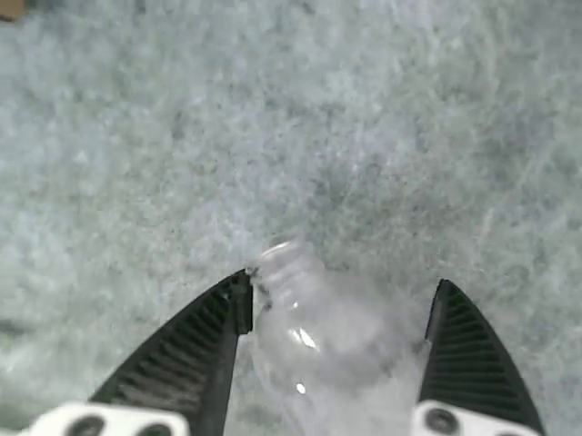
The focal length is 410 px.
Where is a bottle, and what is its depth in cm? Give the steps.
Location: (306, 311)
Opposite edges: (254, 340), (396, 333)
Size in pixels = √((396 - 254)² + (340 - 333)²) = 142 px
Physical size ≈ 4.8 cm
Distance = focal length × physical size / size in pixels = 410 × 4.8 / 142 = 13.9 cm
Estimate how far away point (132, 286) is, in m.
0.13
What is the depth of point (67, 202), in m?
0.12
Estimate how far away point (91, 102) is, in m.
0.12
